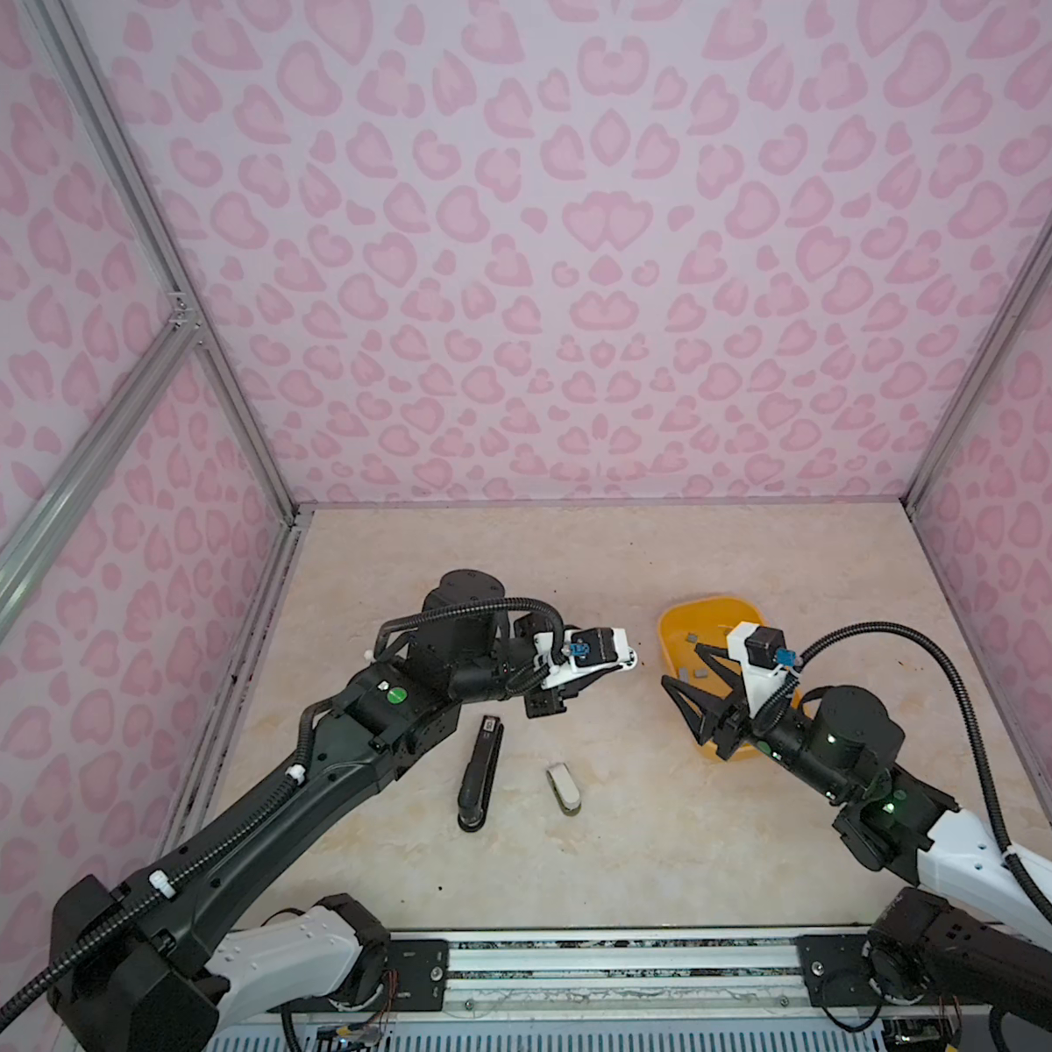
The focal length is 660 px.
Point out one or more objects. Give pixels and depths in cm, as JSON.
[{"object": "black long stapler", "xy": [479, 771], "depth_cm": 86.8}, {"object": "aluminium frame left diagonal", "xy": [183, 330], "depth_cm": 91.5}]
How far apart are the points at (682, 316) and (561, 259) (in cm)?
20.1
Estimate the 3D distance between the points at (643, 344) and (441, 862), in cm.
79.9
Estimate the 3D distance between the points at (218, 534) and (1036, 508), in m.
1.26
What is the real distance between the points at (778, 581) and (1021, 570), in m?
0.35
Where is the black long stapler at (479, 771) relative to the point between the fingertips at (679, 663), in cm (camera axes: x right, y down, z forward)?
-24.2, 16.3, 13.2
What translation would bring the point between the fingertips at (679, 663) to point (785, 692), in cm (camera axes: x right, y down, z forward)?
7.6, 0.7, -12.5
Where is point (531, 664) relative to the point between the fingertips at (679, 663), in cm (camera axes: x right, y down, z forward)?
-16.0, -1.7, -11.9
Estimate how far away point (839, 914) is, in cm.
79.2
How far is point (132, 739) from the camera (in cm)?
85.3
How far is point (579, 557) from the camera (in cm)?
116.8
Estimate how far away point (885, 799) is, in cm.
58.9
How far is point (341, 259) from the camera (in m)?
0.92
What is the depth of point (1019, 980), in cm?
55.8
